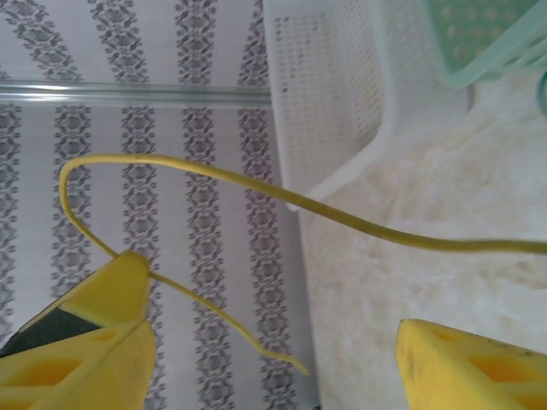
Q1. Which half of the picture (left or right) would you mask so that the part of the white basket at pixel x=360, y=97 disappears? Answer in JSON.
A1. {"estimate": "right"}

Q2. Would someone who claims the white basket at pixel x=360, y=97 lies right of the image centre be mistaken? Answer in JSON.
A2. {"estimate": "no"}

